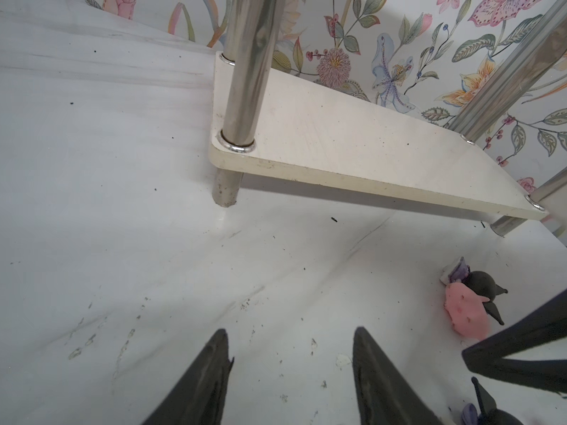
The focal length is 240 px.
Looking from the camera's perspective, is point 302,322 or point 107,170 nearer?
point 302,322

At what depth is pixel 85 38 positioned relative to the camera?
13.17 inches

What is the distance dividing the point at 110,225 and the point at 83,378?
94 millimetres

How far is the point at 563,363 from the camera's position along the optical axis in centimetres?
12.9

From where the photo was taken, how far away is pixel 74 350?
0.14 meters

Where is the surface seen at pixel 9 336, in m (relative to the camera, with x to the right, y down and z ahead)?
(-0.143, 0.061, 0.131)

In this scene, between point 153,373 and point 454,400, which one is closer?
point 153,373

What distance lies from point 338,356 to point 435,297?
0.14 metres

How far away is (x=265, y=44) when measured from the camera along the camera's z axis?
14.2cm

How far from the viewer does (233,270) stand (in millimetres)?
195

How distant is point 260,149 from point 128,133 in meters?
0.15

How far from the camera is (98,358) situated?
0.14 m

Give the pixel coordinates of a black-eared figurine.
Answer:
(481, 282)

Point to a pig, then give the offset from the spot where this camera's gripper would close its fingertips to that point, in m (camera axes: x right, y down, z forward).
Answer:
(466, 312), offset (0.170, 0.040, 0.125)

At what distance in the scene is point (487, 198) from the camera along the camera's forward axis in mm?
300

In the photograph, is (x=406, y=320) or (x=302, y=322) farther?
(x=406, y=320)

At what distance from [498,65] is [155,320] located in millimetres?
948

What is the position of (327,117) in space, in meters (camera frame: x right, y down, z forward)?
(0.054, -0.109, 0.287)

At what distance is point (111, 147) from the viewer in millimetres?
232
